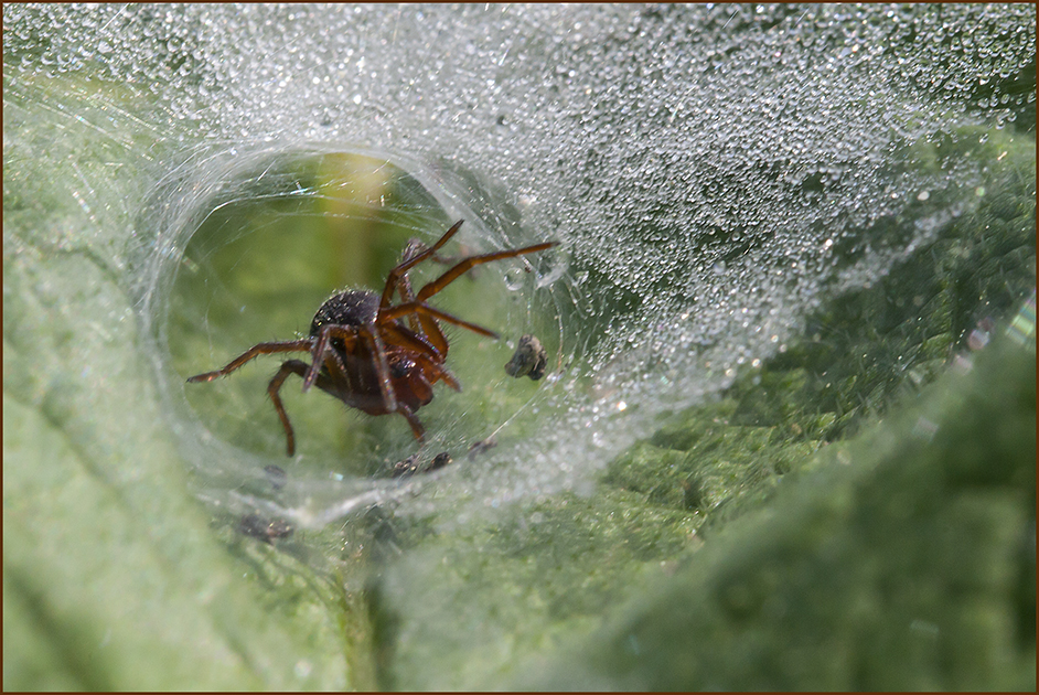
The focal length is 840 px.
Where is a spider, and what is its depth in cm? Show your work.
Position in the image: (376, 342)
Opposite edges: (191, 382), (555, 243)
Size in the image = sqrt((555 - 191)^2 + (382 - 243)^2) = 390 px
True size ≈ 1.8 cm
Distance from the camera = focal length * true size / size in the image = 840 * 1.8 / 390 = 3.9 cm
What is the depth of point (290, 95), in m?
0.04
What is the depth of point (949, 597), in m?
0.02
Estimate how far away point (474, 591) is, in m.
0.03
